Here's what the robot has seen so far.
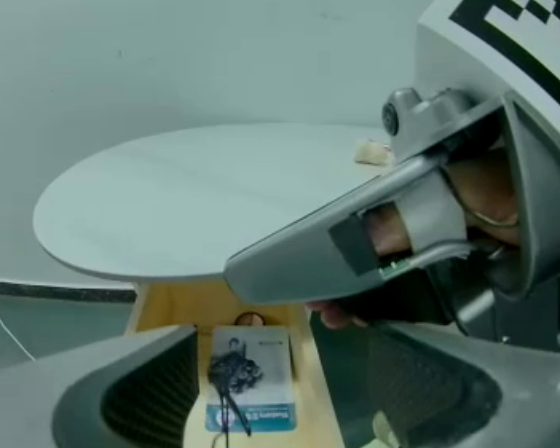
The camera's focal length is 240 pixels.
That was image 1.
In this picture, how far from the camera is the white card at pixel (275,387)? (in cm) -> ~28.9 centimeters
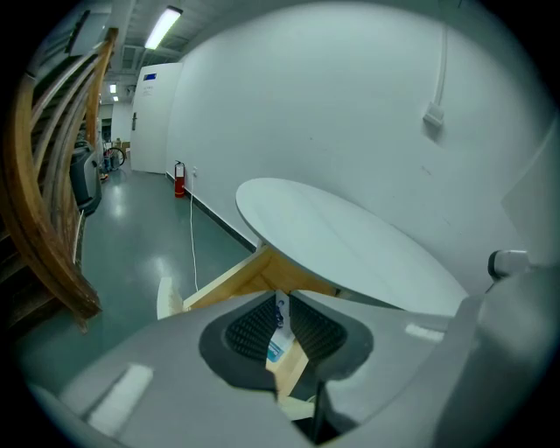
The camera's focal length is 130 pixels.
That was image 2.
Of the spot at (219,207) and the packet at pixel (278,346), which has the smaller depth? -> The packet at pixel (278,346)
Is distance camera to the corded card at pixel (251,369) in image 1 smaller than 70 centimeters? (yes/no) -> Yes
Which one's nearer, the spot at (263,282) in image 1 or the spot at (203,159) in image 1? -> The spot at (263,282) in image 1
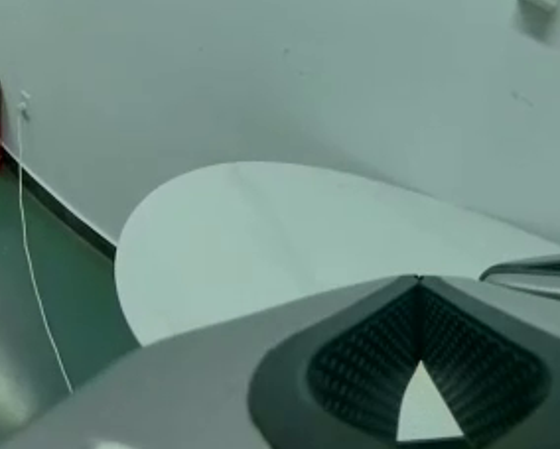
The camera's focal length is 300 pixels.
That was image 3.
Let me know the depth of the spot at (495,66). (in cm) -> ~46.9 centimeters
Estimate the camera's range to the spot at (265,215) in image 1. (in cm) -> ~23.6 centimeters
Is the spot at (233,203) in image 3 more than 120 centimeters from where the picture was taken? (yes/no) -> No
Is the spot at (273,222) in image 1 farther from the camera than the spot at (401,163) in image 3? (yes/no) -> No
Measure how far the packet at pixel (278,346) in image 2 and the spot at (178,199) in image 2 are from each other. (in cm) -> ~194.1 centimeters
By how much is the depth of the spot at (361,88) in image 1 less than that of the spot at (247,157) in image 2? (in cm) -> 21.5 centimeters
